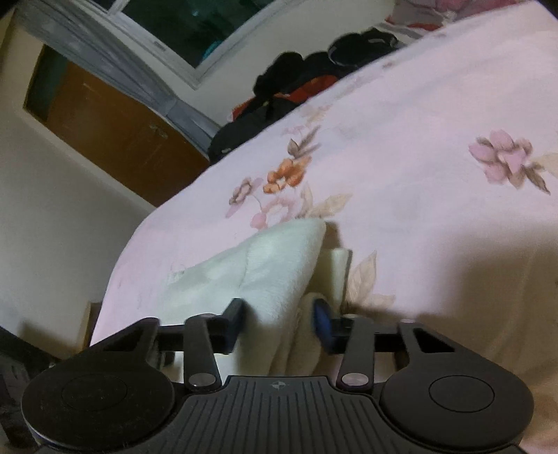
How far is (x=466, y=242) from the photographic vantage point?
11.6cm

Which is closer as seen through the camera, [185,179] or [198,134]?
[198,134]

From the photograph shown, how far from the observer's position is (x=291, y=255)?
0.143 meters

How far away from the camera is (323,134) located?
0.846 ft

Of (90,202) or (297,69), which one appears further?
(90,202)

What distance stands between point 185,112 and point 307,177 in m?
1.685

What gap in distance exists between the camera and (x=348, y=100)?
10.47 inches

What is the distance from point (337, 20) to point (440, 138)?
1666 millimetres

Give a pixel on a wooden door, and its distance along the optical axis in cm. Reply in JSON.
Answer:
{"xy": [115, 129], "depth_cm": 165.1}

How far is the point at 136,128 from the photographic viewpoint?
1.668 metres

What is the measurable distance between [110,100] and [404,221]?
2146 millimetres

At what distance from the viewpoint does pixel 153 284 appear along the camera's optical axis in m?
0.350

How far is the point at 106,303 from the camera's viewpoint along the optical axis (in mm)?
471

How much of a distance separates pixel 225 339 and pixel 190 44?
193.3 cm

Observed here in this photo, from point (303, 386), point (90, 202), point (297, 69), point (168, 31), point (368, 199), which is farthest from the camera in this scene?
point (90, 202)

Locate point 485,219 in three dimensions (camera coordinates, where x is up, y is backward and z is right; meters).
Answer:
(0.012, -0.113, 0.115)

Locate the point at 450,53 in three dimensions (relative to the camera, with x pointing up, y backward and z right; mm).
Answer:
(214, -190, 195)

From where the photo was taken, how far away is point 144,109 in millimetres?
1547
